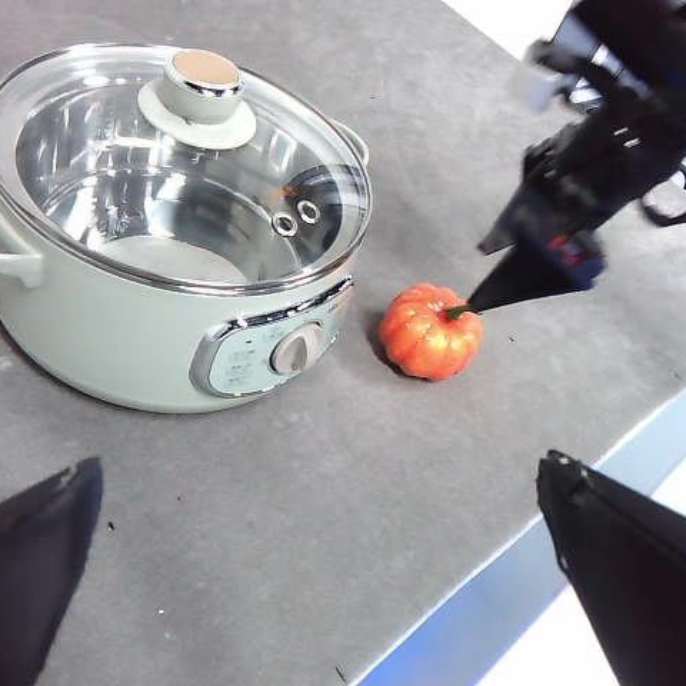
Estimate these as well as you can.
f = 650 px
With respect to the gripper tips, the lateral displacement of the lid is 10cm to the left.
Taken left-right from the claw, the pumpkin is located 8cm to the right.
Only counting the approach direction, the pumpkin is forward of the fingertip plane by 36cm.
